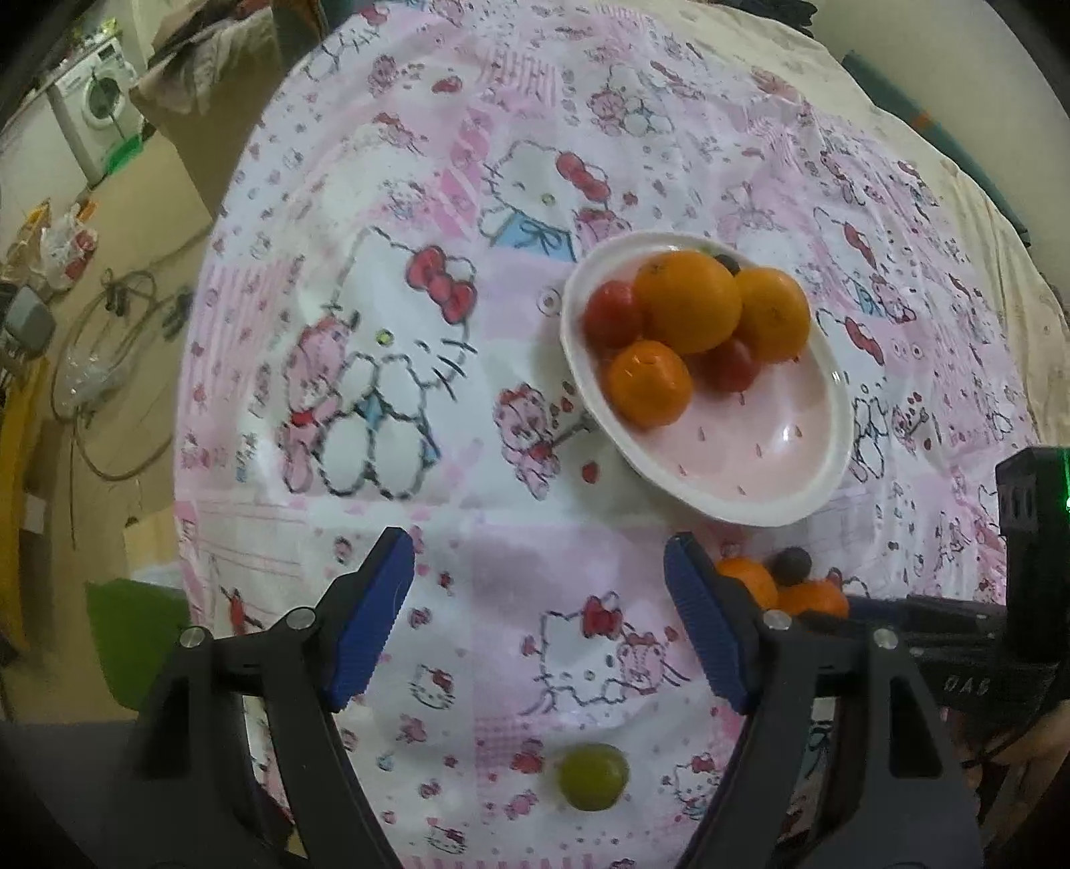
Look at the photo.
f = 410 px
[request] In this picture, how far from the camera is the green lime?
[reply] ~12.2cm
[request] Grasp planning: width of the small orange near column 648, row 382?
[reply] ~4.2cm
